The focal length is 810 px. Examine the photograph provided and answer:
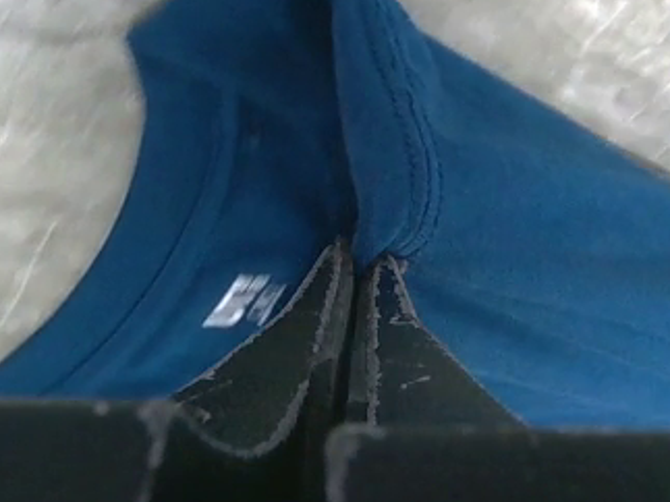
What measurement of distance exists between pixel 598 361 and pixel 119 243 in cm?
17.1

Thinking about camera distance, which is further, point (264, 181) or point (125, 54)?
point (264, 181)

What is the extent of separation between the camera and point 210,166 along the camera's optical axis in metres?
0.225

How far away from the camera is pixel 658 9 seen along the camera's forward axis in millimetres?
235

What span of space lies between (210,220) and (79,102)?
50mm

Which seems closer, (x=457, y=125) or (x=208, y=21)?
(x=208, y=21)

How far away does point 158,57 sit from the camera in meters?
0.202

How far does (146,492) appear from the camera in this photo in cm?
3.8

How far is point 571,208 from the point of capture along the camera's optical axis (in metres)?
0.259

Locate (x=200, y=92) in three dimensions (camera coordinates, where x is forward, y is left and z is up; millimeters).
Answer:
(211, 35, 41)

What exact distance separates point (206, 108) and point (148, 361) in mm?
84

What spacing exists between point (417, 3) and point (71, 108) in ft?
0.306

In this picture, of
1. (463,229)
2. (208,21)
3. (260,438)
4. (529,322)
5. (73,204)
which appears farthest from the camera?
(529,322)

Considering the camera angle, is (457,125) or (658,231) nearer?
(457,125)

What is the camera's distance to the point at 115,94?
206 mm

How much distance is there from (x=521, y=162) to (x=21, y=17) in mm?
143

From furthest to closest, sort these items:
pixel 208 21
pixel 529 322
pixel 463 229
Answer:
pixel 529 322
pixel 463 229
pixel 208 21

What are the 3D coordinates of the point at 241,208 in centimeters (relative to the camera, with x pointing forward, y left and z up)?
(23.4, 2.6, 1.3)

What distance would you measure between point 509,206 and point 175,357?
0.113 m

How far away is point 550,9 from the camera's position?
0.224m

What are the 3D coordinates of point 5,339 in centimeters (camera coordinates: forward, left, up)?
(24.1, 9.3, -2.4)

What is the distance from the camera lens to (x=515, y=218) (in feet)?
0.831

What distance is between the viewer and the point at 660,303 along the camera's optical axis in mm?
287
